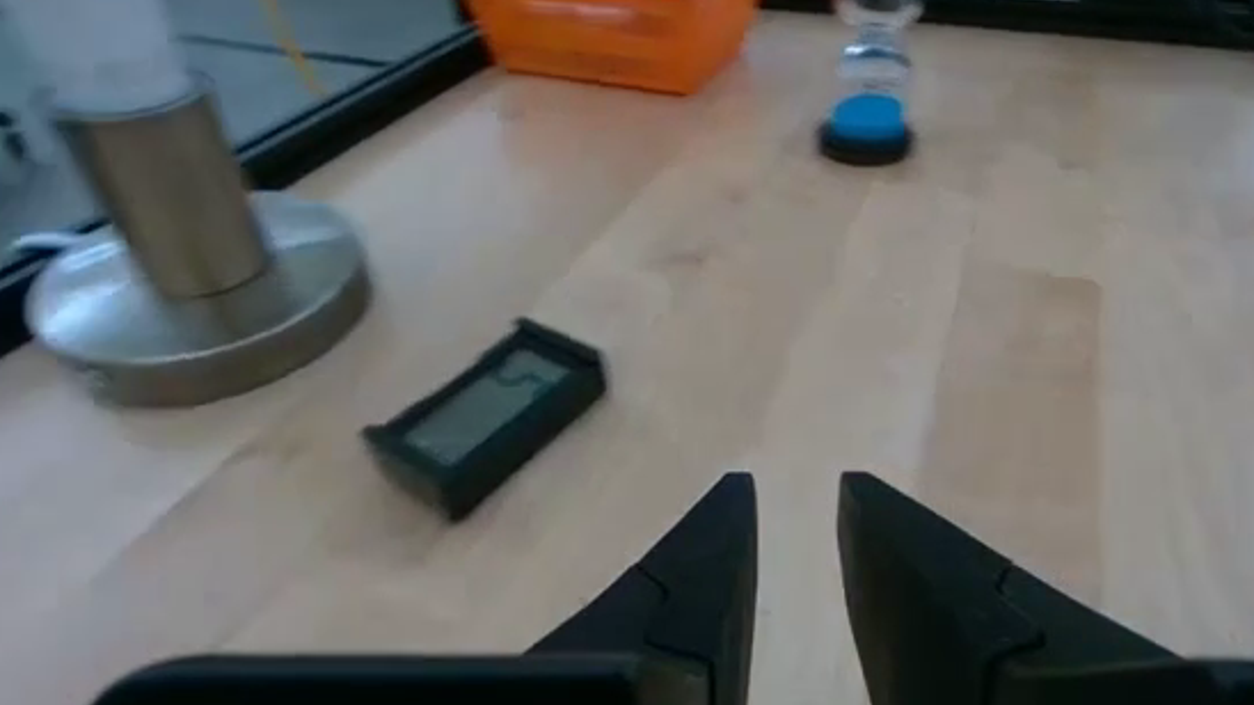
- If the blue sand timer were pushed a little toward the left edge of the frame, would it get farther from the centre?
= no
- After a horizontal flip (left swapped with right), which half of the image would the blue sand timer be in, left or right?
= left
